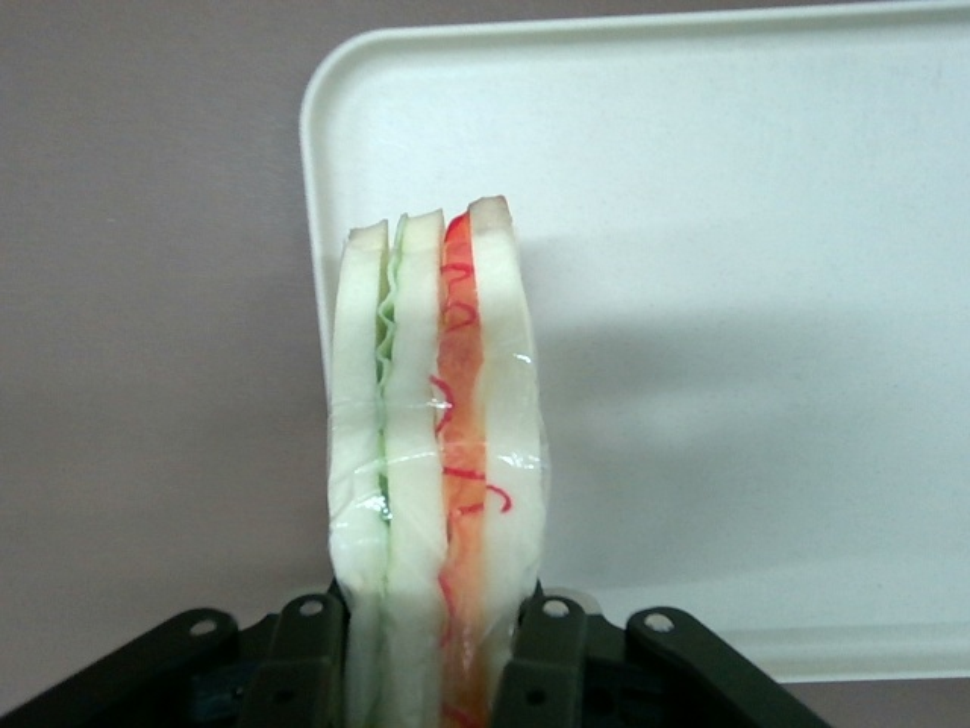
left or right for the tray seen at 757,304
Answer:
right
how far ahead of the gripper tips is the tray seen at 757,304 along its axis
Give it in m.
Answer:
0.080 m
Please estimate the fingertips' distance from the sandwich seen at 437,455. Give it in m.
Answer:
0.054 m
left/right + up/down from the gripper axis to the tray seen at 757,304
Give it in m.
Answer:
right 0.119 m / up 0.067 m
